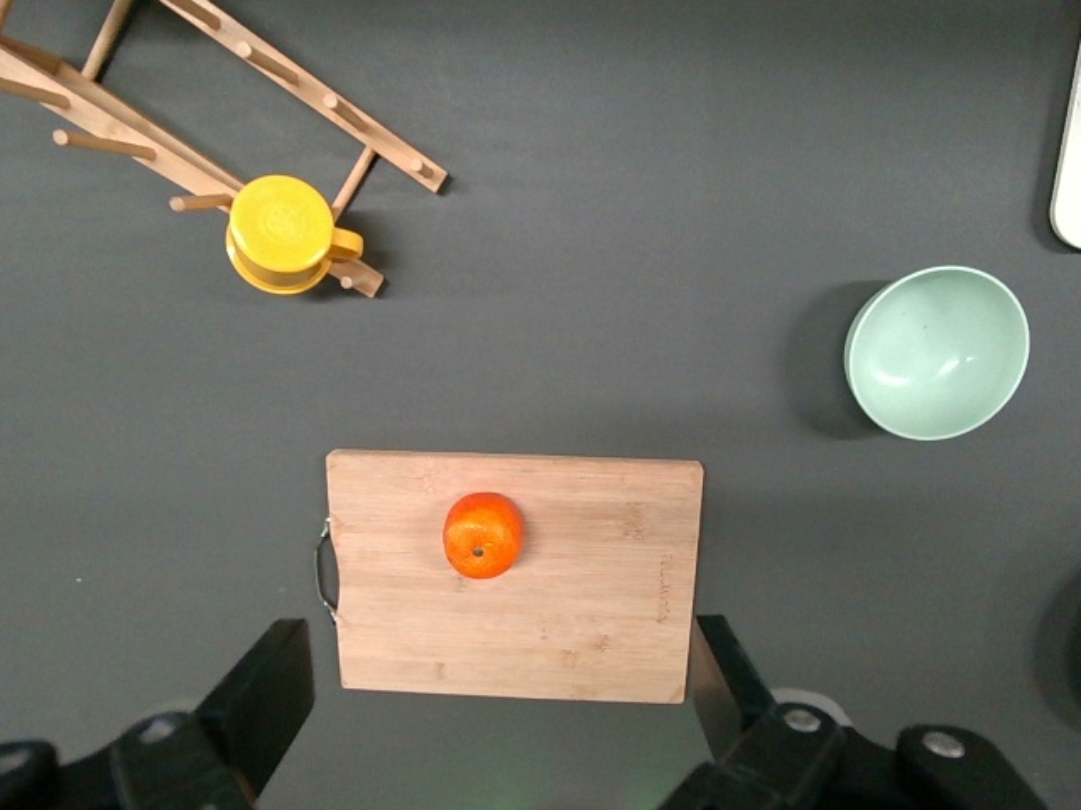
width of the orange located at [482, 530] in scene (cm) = 6.4
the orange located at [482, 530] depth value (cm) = 53.0
